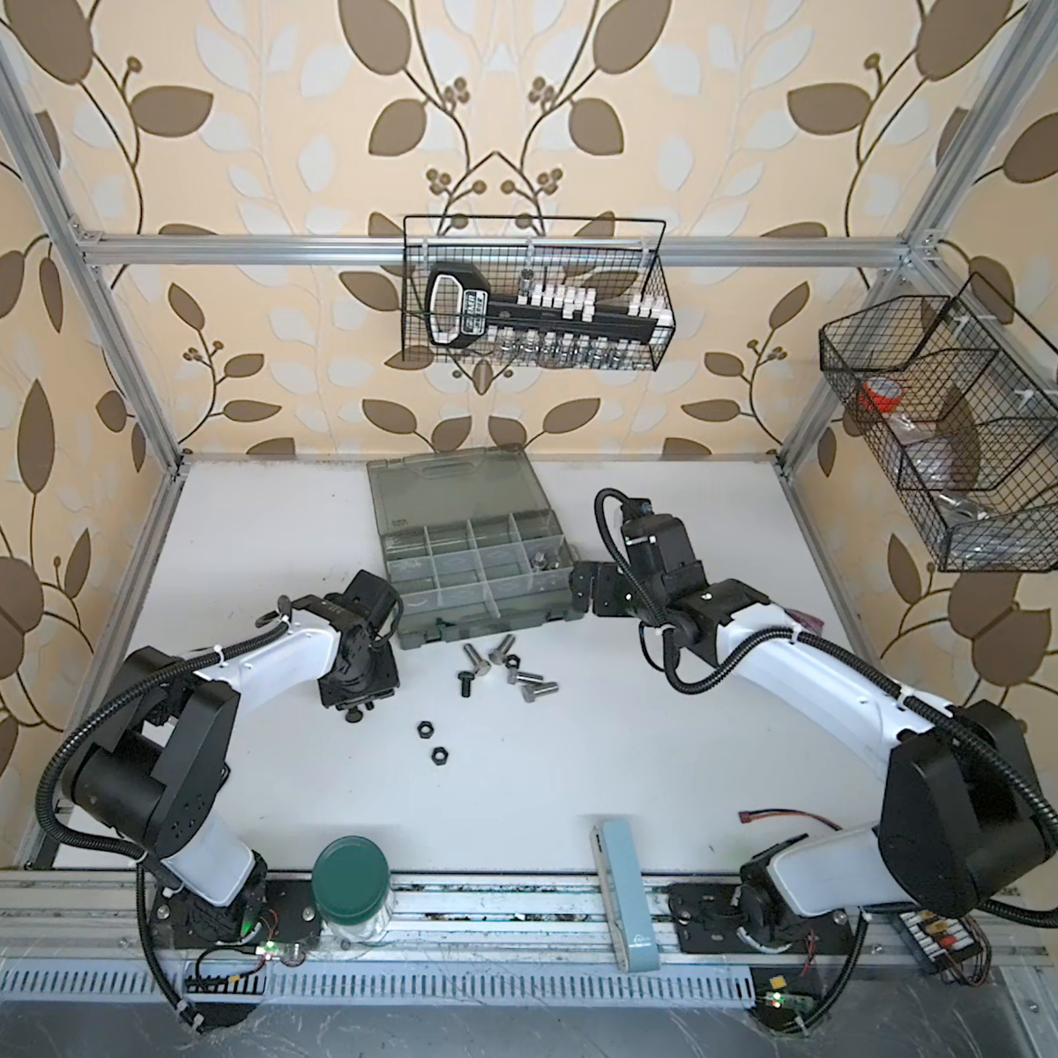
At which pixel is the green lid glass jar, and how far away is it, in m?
(349, 864), 0.697 m
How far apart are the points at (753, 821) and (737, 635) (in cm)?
38.5
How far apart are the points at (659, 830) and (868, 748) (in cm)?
38.7
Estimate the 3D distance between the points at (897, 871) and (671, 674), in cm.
20.9
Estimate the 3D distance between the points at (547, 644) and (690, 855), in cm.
32.4
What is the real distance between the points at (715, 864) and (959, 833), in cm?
43.1
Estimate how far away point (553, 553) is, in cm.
107.7
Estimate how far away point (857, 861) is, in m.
0.537
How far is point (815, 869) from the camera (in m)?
0.592
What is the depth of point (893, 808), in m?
0.453
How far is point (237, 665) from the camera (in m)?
0.529
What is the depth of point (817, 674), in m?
0.525
